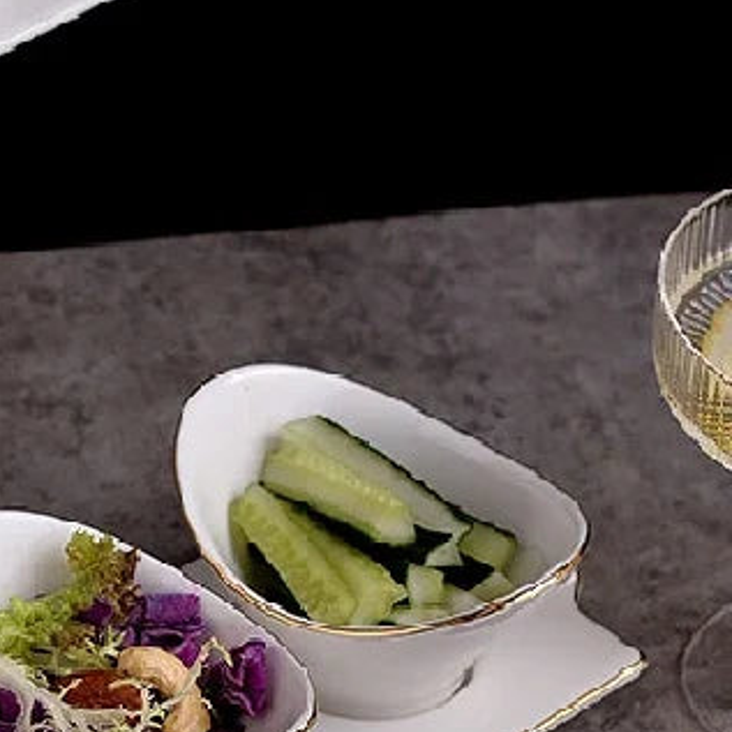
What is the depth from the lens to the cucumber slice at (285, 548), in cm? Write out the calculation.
Edges: (238, 496), (348, 624)
True span across the line of sight ≈ 4.3 cm
Apparent span = √((348 - 238)² + (624 - 496)²) = 169 px
Focal length ≈ 5370 px
Distance from the camera = focal length · true span / apparent span = 5370 · 4.3 / 169 = 136.6 cm
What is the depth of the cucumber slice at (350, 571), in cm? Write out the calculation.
Edges: (305, 515), (339, 624)
True span across the line of sight ≈ 2.9 cm
Apparent span = √((339 - 305)² + (624 - 515)²) = 114 px
Distance from the camera = focal length · true span / apparent span = 5370 · 2.9 / 114 = 136.6 cm
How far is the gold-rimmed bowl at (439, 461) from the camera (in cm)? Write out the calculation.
Edges: (193, 393), (474, 674)
True span across the line of sight ≈ 10.2 cm
Apparent span = √((474 - 193)² + (674 - 393)²) = 397 px
Distance from the camera = focal length · true span / apparent span = 5370 · 10.2 / 397 = 138.0 cm
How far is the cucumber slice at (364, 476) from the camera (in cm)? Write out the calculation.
Edges: (271, 438), (462, 537)
True span across the line of sight ≈ 5.6 cm
Apparent span = √((462 - 271)² + (537 - 438)²) = 215 px
Distance from the camera = focal length · true span / apparent span = 5370 · 5.6 / 215 = 139.9 cm
